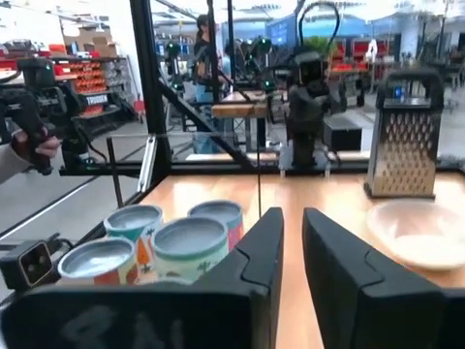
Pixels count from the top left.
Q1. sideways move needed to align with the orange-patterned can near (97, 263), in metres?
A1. Left: 0.159m

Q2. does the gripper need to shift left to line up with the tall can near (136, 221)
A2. Yep

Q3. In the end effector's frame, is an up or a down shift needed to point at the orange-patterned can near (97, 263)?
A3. Down

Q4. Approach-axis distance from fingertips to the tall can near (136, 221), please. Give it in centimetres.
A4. 22.0cm

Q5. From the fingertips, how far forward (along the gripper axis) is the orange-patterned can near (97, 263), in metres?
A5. 0.134m

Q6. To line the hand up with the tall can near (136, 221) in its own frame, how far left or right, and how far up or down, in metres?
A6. Left: 0.158m, then down: 0.123m

